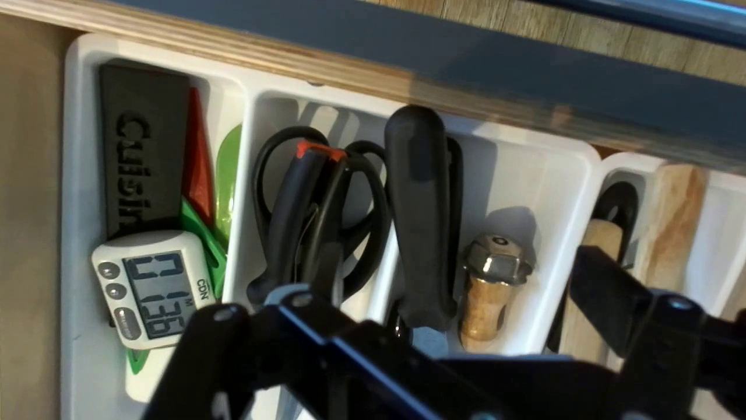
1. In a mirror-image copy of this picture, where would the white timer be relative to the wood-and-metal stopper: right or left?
right
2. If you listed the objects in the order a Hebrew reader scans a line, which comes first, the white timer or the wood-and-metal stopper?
the wood-and-metal stopper
